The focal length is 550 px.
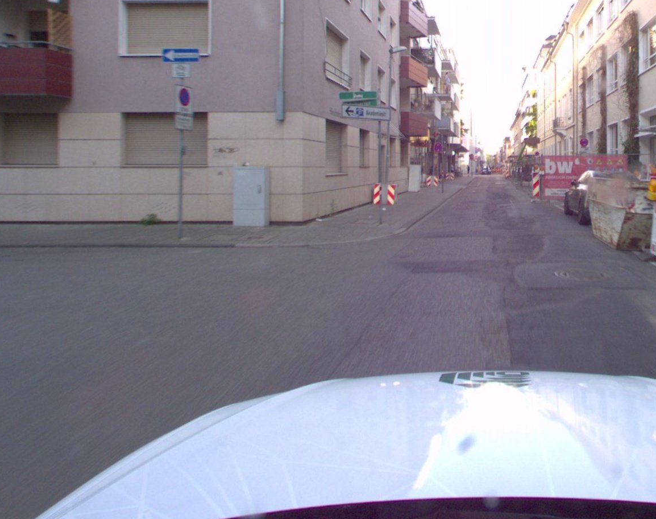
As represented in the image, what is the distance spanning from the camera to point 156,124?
15166 mm

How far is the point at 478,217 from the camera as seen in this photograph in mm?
15653

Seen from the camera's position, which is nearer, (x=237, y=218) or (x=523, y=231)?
(x=523, y=231)

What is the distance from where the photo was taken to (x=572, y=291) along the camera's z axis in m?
6.06

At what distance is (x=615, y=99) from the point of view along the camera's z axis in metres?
27.0

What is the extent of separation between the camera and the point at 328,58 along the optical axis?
1634 cm

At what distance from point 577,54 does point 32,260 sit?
40.0 m

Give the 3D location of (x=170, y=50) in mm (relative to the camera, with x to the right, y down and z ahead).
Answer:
(-3802, -5211, 14753)

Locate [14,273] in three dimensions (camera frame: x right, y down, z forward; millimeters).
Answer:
(-4336, 77, 9726)

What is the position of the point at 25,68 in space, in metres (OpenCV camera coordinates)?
(-6.75, -4.51, 14.58)

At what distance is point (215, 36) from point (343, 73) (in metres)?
4.91

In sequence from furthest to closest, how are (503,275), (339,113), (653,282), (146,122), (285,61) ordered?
(339,113) > (146,122) > (285,61) > (503,275) > (653,282)

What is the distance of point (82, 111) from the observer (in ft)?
50.4

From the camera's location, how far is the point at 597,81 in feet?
105

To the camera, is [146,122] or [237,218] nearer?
[237,218]

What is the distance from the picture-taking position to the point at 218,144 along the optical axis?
14.2m

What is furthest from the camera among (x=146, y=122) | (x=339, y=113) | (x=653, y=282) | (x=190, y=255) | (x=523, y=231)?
(x=339, y=113)

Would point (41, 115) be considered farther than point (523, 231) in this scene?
Yes

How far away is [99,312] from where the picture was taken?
6885mm

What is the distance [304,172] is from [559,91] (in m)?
44.4

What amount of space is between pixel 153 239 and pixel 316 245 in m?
3.59

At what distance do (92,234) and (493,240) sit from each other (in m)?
9.09

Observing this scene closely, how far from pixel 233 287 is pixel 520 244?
5110mm
